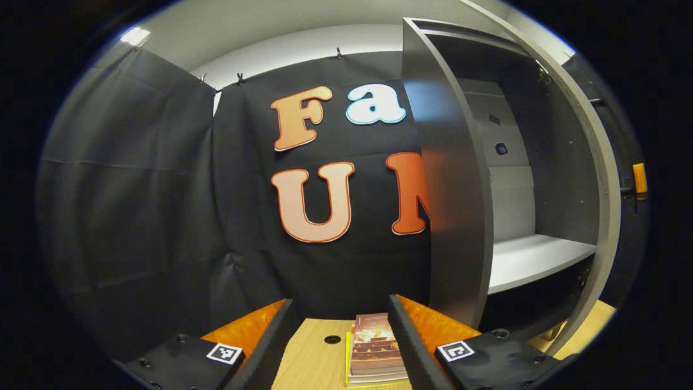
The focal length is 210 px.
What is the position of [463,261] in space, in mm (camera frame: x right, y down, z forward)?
(218, 135, 315)

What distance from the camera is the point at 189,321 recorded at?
0.432 m

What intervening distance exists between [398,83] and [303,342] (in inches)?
48.77

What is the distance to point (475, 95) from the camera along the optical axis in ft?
1.747

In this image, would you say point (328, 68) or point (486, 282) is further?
point (328, 68)

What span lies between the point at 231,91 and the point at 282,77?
290 mm

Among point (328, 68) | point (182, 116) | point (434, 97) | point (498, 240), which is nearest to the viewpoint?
point (434, 97)

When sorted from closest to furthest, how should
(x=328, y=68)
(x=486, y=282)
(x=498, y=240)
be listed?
(x=486, y=282) < (x=498, y=240) < (x=328, y=68)

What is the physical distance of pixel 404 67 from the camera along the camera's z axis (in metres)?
0.495

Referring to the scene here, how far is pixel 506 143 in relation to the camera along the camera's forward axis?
1.637ft

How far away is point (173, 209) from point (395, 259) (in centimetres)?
84.6

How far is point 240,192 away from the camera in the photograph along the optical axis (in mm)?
787

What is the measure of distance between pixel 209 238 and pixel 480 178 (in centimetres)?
88.0

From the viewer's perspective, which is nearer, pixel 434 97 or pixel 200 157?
pixel 434 97

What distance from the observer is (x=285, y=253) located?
30.64 inches

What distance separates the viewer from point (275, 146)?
0.796 m

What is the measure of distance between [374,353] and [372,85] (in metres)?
1.068

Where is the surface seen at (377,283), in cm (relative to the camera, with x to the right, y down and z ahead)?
(12.2, 37.9, 70.5)

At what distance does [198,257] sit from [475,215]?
852 millimetres

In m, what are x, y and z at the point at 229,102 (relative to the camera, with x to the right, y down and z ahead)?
(-0.590, -0.554, 0.823)

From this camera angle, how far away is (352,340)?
43.3 cm

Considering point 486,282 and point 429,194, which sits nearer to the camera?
point 486,282

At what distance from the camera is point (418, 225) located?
27.34 inches
